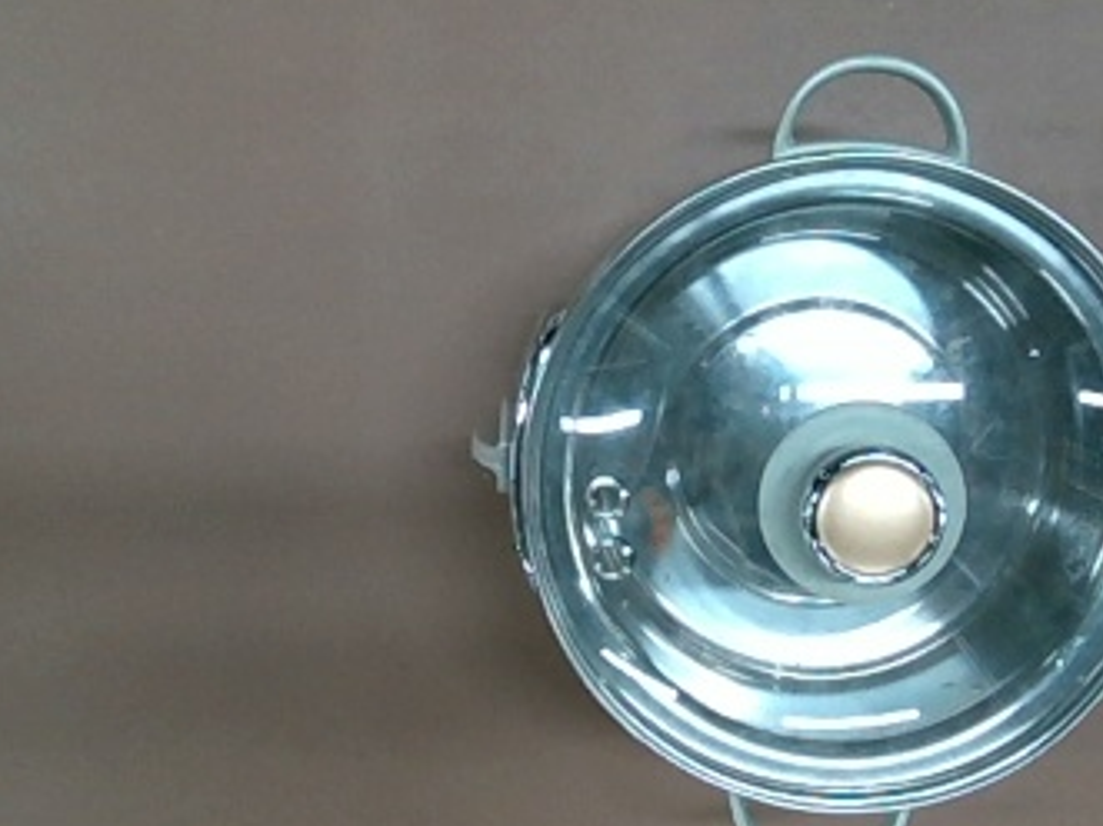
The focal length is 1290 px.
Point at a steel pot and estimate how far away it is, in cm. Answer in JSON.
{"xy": [834, 461], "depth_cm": 43.1}
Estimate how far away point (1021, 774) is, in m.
0.614
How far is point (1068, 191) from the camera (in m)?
0.587
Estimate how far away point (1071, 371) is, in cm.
51.8
